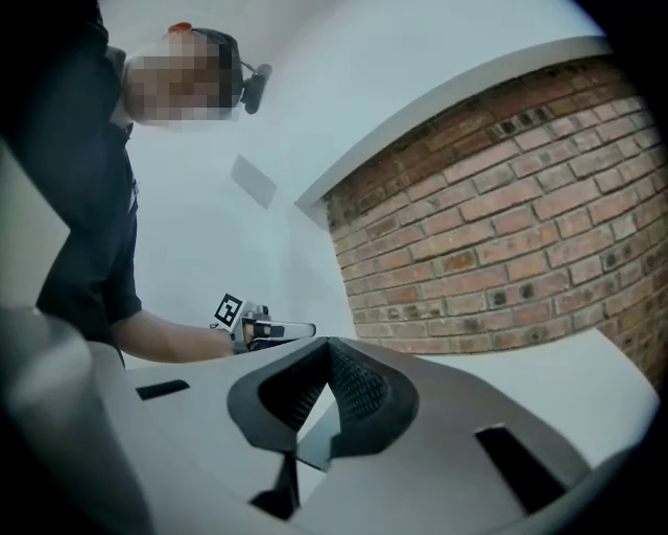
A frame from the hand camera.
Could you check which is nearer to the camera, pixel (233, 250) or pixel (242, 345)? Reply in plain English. Pixel (242, 345), I think.
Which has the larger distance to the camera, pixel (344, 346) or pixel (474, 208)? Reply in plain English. I'd go with pixel (474, 208).
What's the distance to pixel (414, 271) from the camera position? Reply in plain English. Roughly 45.2 centimetres.
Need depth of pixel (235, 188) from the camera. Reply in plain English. It's 61.6 centimetres away.
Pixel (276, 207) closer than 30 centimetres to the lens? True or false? false
